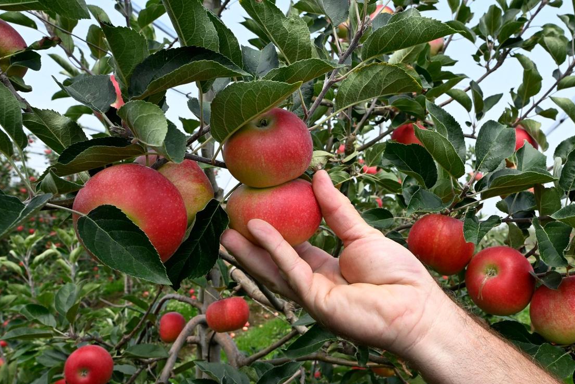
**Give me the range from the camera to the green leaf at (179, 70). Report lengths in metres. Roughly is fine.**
Close to 0.34 metres.

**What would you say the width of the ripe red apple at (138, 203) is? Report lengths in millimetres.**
81 millimetres, roughly.

